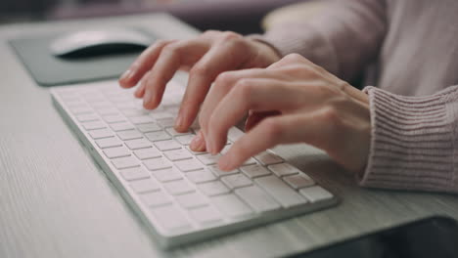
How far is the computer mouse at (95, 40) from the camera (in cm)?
87.0
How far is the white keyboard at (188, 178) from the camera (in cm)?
44.1
